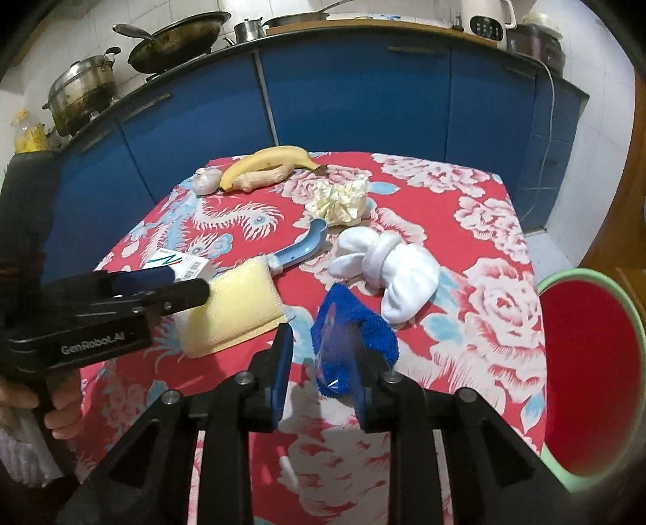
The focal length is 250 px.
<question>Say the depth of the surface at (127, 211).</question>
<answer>55.5 centimeters</answer>
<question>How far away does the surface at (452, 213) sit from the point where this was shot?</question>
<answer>24.3 centimeters</answer>
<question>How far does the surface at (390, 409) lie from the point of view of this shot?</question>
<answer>6.8 centimeters</answer>
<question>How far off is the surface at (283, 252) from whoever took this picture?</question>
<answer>21.7 centimeters</answer>
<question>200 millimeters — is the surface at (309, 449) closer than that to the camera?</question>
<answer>Yes</answer>
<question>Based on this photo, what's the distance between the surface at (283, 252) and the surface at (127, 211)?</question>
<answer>65.5 centimeters</answer>
